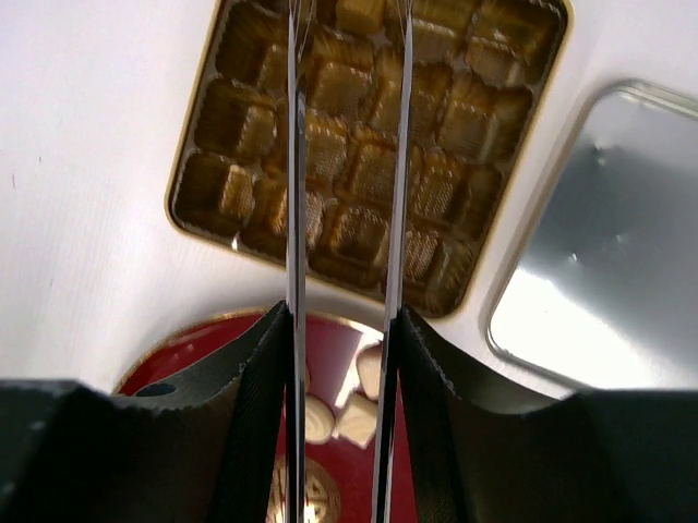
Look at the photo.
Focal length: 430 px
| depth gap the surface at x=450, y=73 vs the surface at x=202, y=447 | 171 mm |
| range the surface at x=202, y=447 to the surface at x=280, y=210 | 232 mm |
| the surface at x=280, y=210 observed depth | 278 mm |
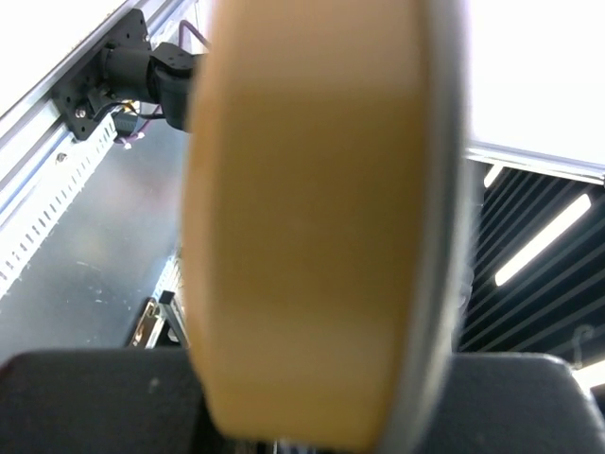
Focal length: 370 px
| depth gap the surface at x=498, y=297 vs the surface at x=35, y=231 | 2458 mm |
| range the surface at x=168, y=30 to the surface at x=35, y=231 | 388 mm |
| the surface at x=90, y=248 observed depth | 501 mm |
